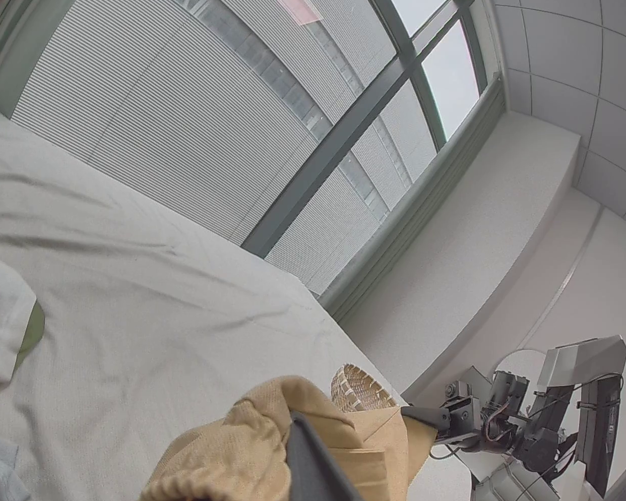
**Question:** Give me the depth of the spot at <218, 170>. Round it.
**Answer:** 1.2 m

**Question:** Less than 1 m from the camera: is that where the spot at <450, 98> is? (yes/no)
**Answer:** no

**Question:** Find the depth of the spot at <457, 253>. Round it.
**Answer:** 2.0 m

**Question:** Estimate the distance from the camera to the spot at <209, 112>. Round it.
**Answer:** 1.1 m

**Question:** Less than 3 m between the lens and the spot at <326, 99>? (yes/no)
**Answer:** yes

